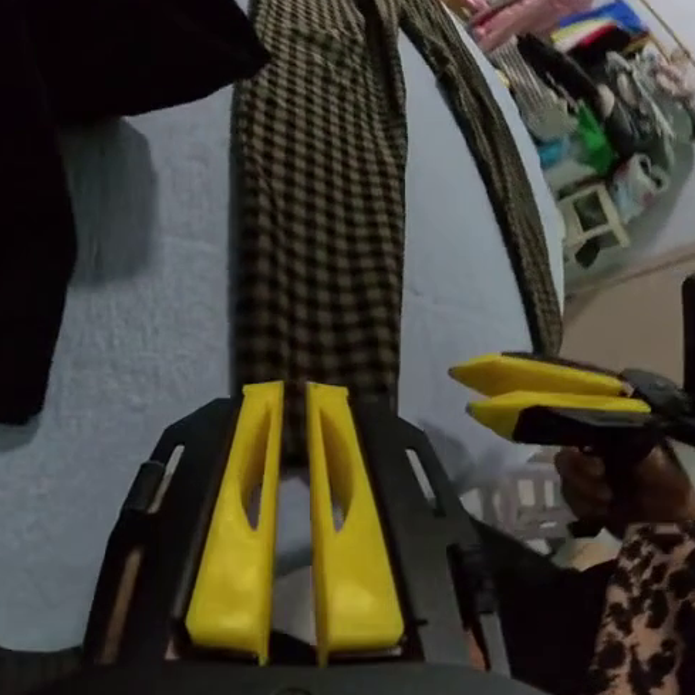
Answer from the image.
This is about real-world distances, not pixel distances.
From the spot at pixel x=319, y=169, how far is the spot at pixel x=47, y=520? The estimated distance from the spot at pixel x=47, y=520 to the spot at pixel x=319, y=169 is 27.1cm.
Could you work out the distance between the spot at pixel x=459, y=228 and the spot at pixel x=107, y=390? The estimated distance from the spot at pixel x=107, y=390 to the spot at pixel x=459, y=228 is 37.0cm.
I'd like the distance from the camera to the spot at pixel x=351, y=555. The z-distance from the camera to the spot at pixel x=351, y=555 is 7.0cm.
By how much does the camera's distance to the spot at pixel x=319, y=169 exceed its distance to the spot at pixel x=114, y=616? Measured from the camera, the spot at pixel x=319, y=169 sits behind the spot at pixel x=114, y=616 by 22.6cm.
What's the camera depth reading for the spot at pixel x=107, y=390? The distance between the lens and the spot at pixel x=107, y=390 is 15.3cm.
